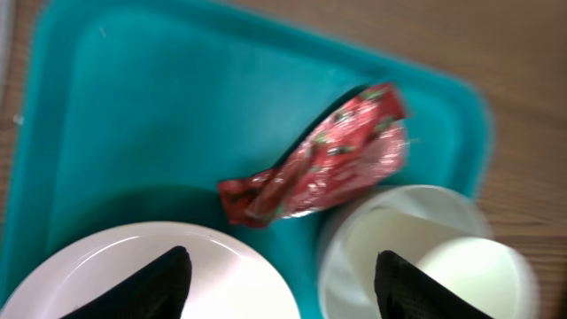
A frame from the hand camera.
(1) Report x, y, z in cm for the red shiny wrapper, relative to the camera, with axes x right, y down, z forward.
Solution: (4.1, -0.4, 18.1)
